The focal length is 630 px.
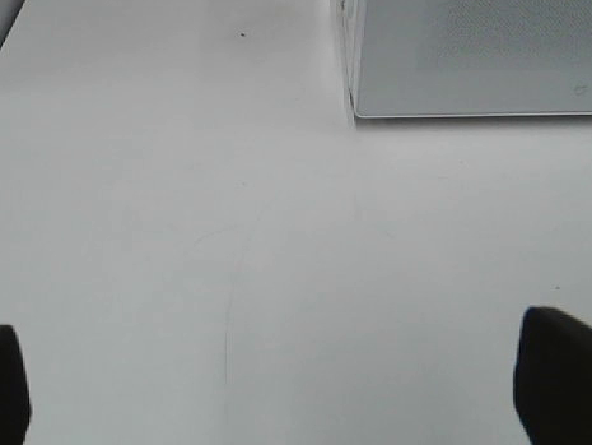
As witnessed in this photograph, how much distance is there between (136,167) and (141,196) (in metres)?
0.03

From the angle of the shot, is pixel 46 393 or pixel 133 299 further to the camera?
pixel 133 299

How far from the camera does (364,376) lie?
0.39 m

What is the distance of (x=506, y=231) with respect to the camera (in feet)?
1.52

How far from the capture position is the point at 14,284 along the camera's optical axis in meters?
0.44

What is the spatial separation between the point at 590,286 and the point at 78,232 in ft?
1.20

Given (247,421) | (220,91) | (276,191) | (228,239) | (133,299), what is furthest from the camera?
(220,91)

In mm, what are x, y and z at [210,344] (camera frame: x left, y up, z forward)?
(55, -79, 405)

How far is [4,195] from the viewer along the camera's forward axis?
1.625 ft

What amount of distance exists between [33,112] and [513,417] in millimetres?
461

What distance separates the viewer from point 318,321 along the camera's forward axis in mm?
416

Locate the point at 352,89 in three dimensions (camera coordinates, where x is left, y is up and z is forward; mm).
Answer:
(-48, 114, 543)

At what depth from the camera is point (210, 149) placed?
52.7 centimetres

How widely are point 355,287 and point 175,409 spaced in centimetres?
14.4

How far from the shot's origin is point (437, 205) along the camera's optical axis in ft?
1.58

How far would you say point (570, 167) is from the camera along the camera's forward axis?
50.6 centimetres

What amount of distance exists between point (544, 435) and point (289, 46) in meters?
0.55

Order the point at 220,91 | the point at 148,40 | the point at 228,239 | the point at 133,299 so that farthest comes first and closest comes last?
1. the point at 148,40
2. the point at 220,91
3. the point at 228,239
4. the point at 133,299

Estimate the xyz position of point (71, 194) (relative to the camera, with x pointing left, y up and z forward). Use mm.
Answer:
(178, 22, 495)

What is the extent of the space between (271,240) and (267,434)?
14.6 centimetres

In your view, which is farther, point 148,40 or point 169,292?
point 148,40

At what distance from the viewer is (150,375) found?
1.287ft

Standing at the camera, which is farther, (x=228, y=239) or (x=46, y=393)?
(x=228, y=239)
